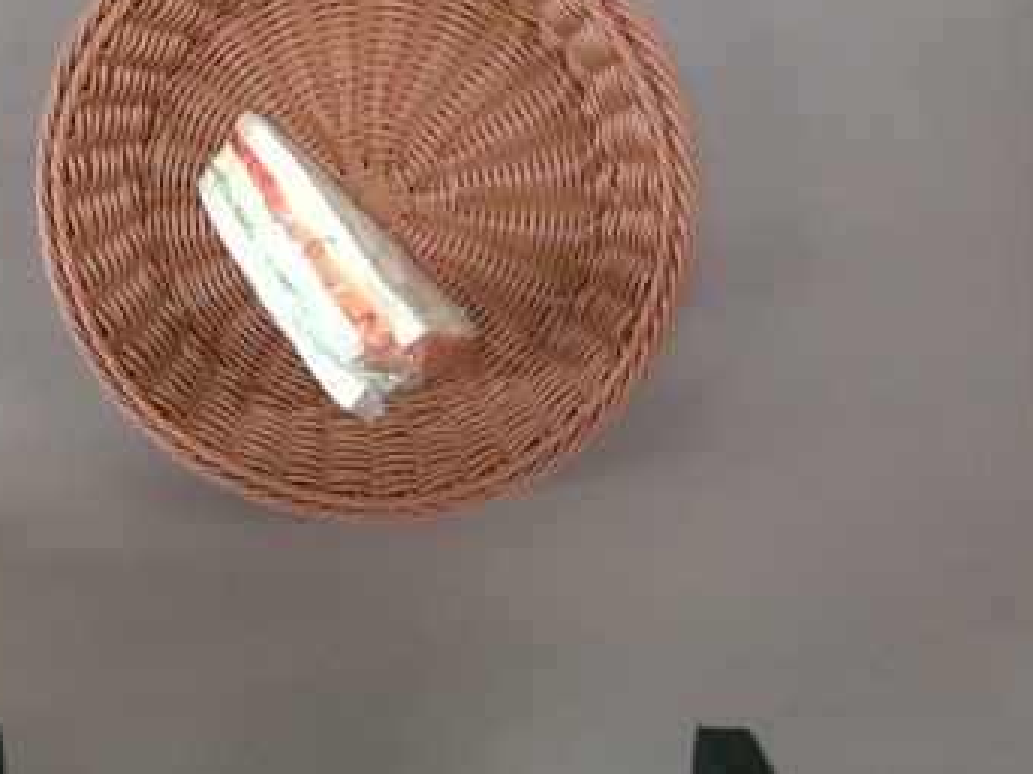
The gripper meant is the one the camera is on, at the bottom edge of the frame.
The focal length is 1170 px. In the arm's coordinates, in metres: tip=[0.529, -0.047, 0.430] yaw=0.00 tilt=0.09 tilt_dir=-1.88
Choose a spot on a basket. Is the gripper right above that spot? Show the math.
Basket: pixel (140, 326)
Where the gripper would land: (434, 281)
Gap right in the picture ≈ -0.142 m
Gap up in the picture ≈ -0.024 m
Picture right, in the arm's axes = (cos(yaw), sin(yaw)) = (cos(0.00), sin(0.00)) = (1.000, 0.000)
Picture up, in the arm's axes = (-sin(yaw), cos(yaw)) = (0.000, 1.000)
Move = gap right × picture right + gap up × picture up = -0.142 × (1.000, 0.000) + (-0.024) × (0.000, 1.000) = (-0.142, -0.024) m
Target = tip + move = (0.529, -0.047) + (-0.142, -0.024) = (0.387, -0.071) m
Length of the move = √((-0.142)² + (-0.024)²) = 0.144 m
Lined up (within 0.02 m)? 0.144 ≥ 0.02, so no
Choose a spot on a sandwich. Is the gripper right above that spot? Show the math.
Sandwich: pixel (323, 263)
Where the gripper would land: (434, 281)
Gap right in the picture ≈ -0.044 m
Gap up in the picture ≈ 0.015 m
Picture right, in the arm's axes = (cos(yaw), sin(yaw)) = (cos(0.00), sin(0.00)) = (1.000, 0.000)
Picture up, in the arm's axes = (-sin(yaw), cos(yaw)) = (0.000, 1.000)
Move = gap right × picture right + gap up × picture up = -0.044 × (1.000, 0.000) + 0.015 × (0.000, 1.000) = (-0.044, 0.015) m
Target = tip + move = (0.529, -0.047) + (-0.044, 0.015) = (0.485, -0.032) m
Length of the move = √((-0.044)² + 0.015²) = 0.046 m
Lined up (within 0.02 m)? 0.046 ≥ 0.02, so no
